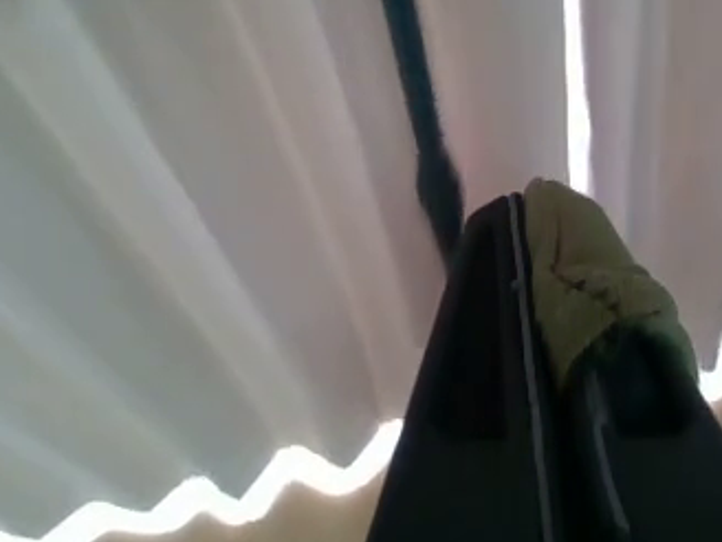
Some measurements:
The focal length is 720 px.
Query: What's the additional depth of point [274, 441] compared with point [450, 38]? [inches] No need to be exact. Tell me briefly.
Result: Around 22 inches, I think.
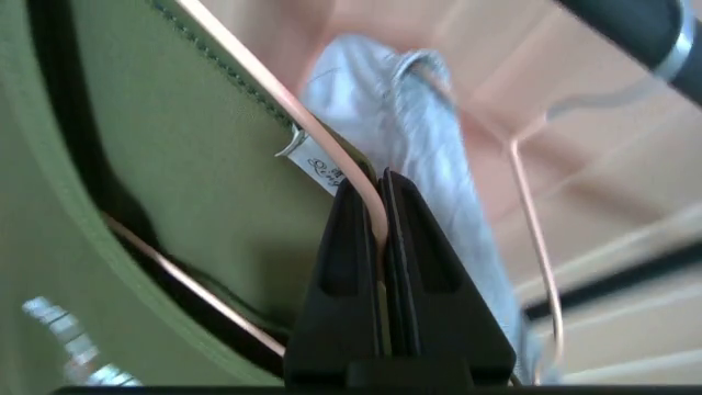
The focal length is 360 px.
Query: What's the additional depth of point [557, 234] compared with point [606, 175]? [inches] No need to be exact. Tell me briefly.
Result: Around 5 inches, I think.
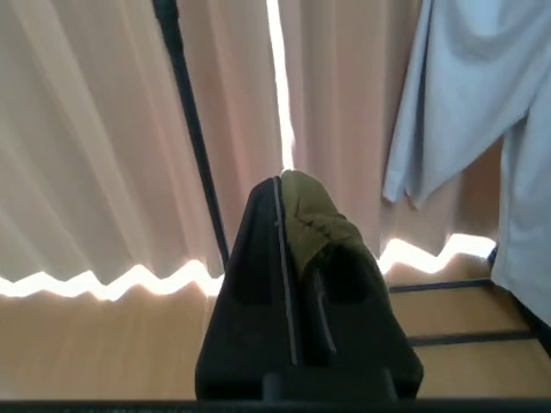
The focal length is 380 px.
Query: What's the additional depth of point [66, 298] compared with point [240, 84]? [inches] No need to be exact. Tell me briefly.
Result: Around 17 inches, I think.
